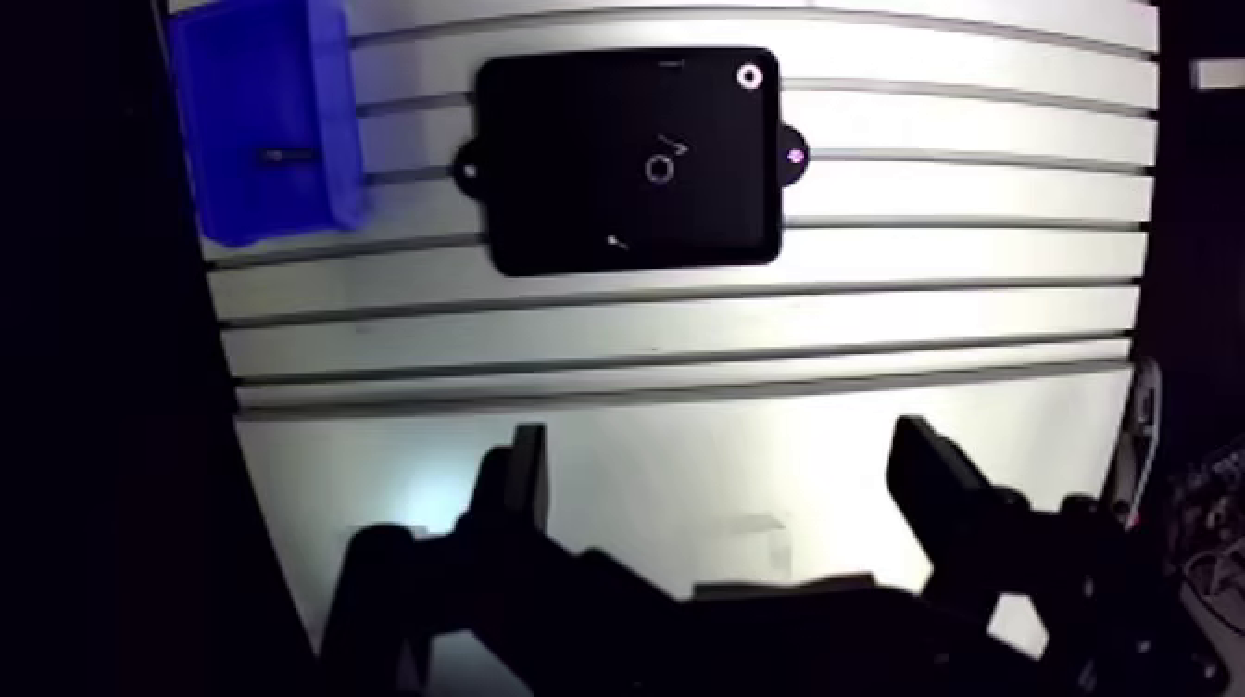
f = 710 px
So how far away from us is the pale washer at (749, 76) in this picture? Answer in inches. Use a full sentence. The camera sees the pale washer at (749, 76) at a depth of 17.6 inches.
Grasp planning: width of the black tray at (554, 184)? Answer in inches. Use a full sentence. Measured across, the black tray at (554, 184) comes to 6.0 inches.
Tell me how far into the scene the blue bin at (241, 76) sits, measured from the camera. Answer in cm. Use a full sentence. From the lens, the blue bin at (241, 76) is about 44.1 centimetres away.
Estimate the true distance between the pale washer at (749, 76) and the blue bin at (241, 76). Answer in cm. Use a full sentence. The distance of the pale washer at (749, 76) from the blue bin at (241, 76) is about 36.0 centimetres.
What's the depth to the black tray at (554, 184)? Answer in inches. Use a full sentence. The depth of the black tray at (554, 184) is 18.6 inches.
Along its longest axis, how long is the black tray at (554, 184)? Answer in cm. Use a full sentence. At its longest, the black tray at (554, 184) measures roughly 24.9 centimetres.
